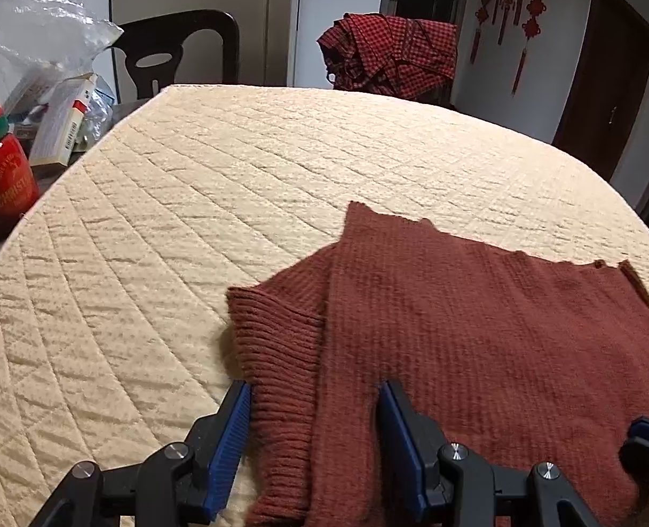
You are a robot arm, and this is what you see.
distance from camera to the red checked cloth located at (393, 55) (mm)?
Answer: 904 mm.
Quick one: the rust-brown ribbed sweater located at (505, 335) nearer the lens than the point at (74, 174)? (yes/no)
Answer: Yes.
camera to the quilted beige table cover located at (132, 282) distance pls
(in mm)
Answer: 167 mm.
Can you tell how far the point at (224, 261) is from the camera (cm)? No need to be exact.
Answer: 19 cm.
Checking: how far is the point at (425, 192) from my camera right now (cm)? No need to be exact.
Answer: 28 cm.
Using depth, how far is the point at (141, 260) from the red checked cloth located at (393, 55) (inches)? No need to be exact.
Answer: 41 in.
